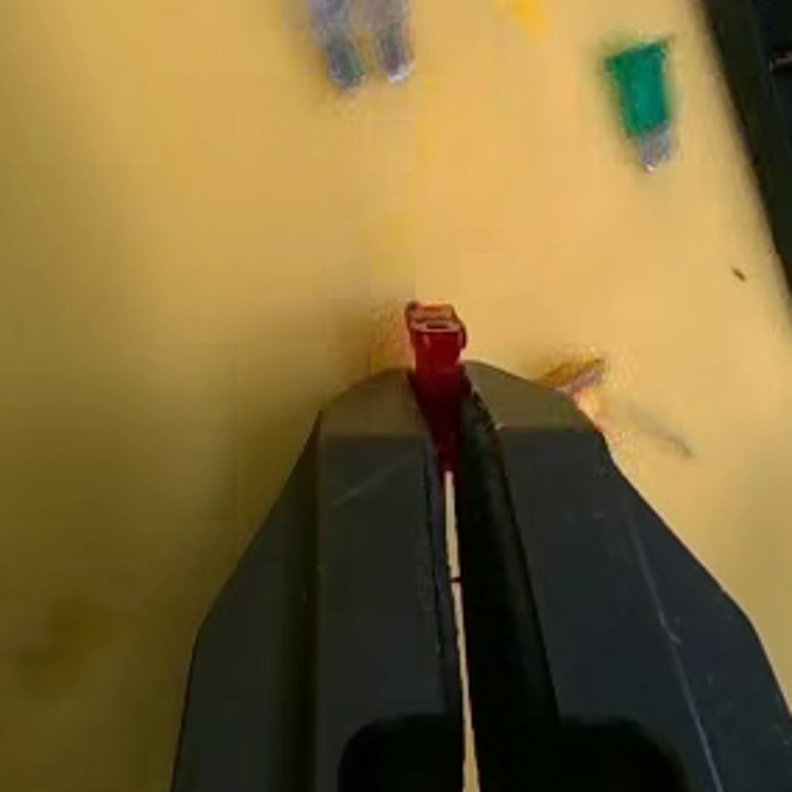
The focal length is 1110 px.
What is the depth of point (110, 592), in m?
0.079
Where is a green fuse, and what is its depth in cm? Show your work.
Location: (640, 68)
Endpoints: (636, 44), (643, 164)
Size in pixels = sqrt((643 - 636)^2 + (164 - 44)^2) = 120 px
Physical size ≈ 1.8 cm
Distance from the camera = focal length * physical size / size in pixels = 1110 * 1.8 / 120 = 16.6 cm
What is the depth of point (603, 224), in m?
0.151
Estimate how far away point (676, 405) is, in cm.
16.0
